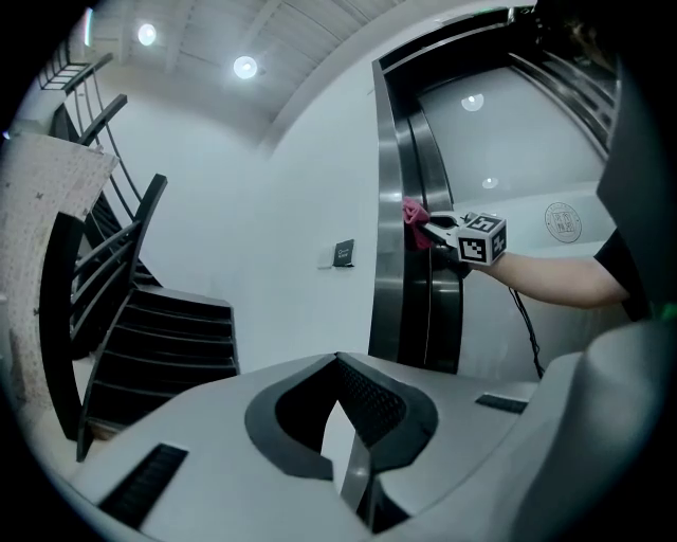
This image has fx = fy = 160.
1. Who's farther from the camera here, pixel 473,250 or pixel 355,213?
pixel 355,213
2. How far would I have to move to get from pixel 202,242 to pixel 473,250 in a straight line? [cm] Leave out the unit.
314.5
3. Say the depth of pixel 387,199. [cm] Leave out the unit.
40.8
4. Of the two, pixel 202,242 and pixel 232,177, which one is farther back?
pixel 232,177
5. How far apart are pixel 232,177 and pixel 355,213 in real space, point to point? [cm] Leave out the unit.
347.1
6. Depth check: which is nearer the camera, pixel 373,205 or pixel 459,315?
pixel 459,315
